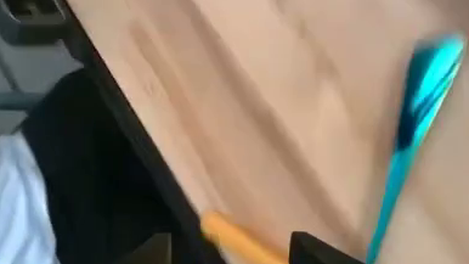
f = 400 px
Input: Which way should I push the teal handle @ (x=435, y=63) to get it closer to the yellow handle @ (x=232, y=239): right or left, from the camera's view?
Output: left
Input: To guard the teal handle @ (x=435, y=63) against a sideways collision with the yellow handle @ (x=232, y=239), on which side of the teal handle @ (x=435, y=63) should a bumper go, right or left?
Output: left
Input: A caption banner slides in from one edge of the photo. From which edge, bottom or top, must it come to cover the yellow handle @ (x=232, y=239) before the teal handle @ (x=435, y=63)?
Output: bottom
